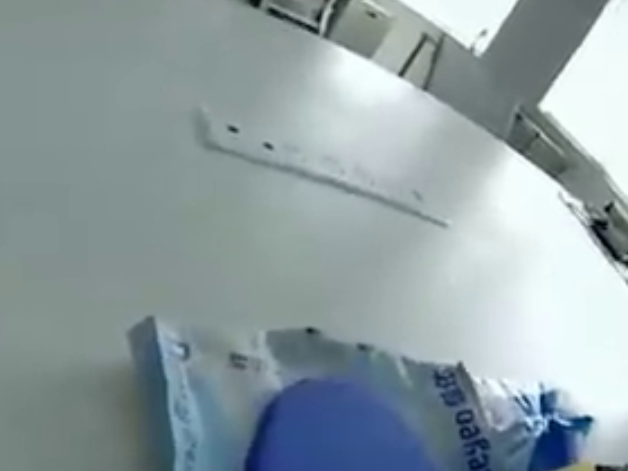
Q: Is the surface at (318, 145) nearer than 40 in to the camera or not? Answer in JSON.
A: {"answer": true}
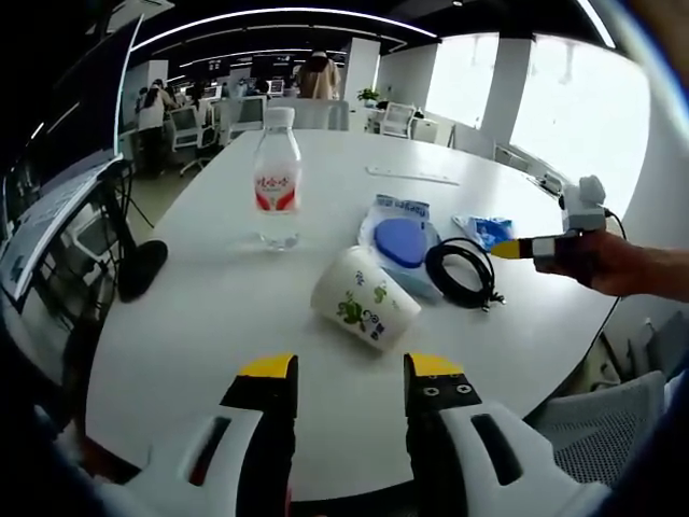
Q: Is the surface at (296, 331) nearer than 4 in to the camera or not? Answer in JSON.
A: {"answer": false}
